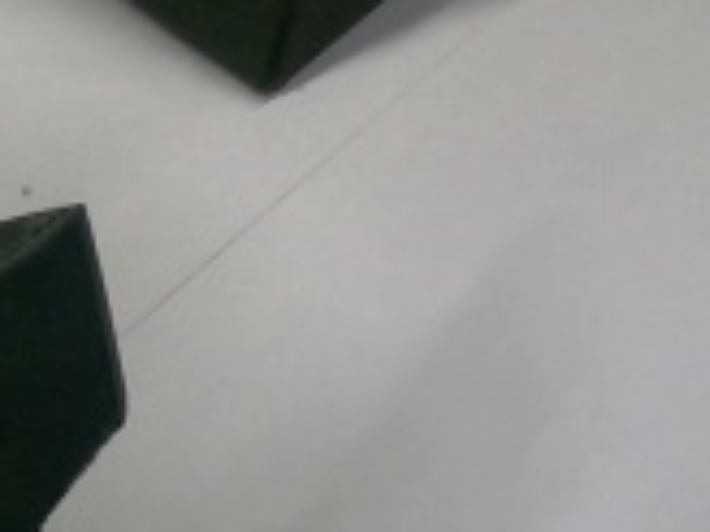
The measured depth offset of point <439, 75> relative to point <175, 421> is 5 centimetres.
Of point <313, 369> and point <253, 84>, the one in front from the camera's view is point <313, 369>.
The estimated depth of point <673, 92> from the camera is 21 centimetres.
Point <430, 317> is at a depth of 18 centimetres.
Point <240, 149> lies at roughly 19 centimetres from the camera.
